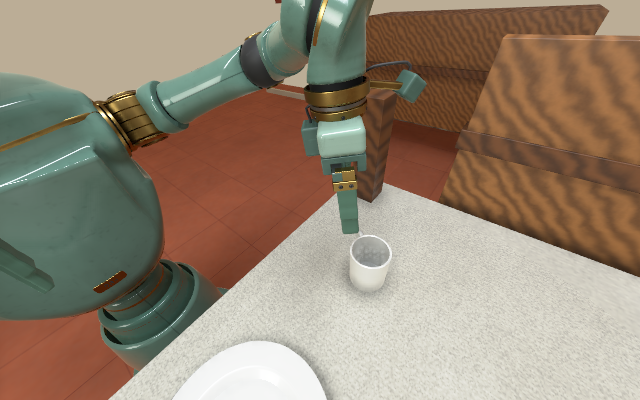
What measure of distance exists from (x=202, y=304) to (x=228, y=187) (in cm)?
149.7

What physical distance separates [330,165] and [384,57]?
2.173 metres

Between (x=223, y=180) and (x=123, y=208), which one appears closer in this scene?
(x=123, y=208)

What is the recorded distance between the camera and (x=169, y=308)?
726mm

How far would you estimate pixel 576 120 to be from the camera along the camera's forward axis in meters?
0.418

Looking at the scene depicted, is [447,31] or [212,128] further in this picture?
[212,128]

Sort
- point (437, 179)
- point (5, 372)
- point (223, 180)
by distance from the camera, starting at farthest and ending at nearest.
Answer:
1. point (223, 180)
2. point (437, 179)
3. point (5, 372)

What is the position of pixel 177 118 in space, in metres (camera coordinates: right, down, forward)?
(-0.301, -0.172, 0.475)

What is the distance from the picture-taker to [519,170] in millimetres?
516

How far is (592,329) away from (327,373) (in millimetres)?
477

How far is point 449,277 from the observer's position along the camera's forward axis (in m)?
0.488

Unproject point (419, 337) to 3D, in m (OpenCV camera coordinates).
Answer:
(0.180, 0.248, 0.406)

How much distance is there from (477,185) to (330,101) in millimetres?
556

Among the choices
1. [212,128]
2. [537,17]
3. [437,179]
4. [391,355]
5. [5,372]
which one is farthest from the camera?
[212,128]

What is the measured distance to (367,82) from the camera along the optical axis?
0.220m

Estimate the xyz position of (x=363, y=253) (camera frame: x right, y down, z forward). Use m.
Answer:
(0.097, 0.120, 0.502)

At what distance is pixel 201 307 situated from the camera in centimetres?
81.6

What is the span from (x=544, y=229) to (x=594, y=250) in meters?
0.094

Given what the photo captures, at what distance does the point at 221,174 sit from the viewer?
2335mm

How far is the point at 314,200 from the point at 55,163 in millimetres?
1618

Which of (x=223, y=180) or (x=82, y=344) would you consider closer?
(x=82, y=344)

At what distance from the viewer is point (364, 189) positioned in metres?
0.664

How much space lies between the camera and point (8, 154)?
0.343 metres
